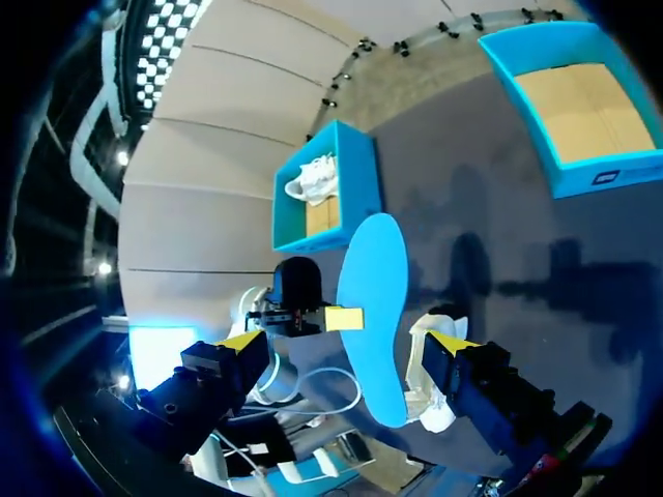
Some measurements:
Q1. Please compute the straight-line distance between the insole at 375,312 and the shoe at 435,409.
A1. About 30.2 centimeters, straight-line.

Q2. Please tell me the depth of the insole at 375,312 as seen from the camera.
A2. Approximately 20.6 centimeters.

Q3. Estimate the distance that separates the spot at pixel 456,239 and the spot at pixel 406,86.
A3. ~164.2 centimeters

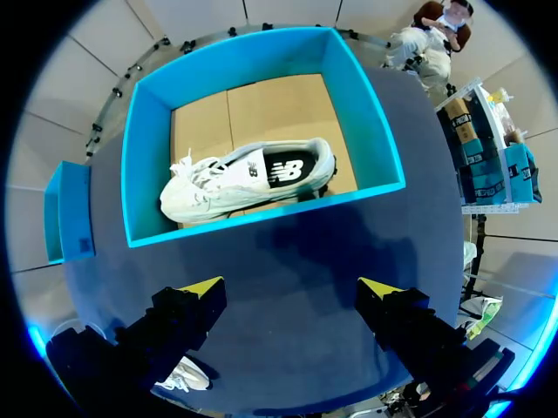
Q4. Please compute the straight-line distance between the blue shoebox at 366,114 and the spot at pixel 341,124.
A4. About 10.3 centimeters, straight-line.

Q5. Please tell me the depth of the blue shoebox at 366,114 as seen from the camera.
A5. Approximately 21.7 centimeters.

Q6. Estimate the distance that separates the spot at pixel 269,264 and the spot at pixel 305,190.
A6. ~15.7 centimeters

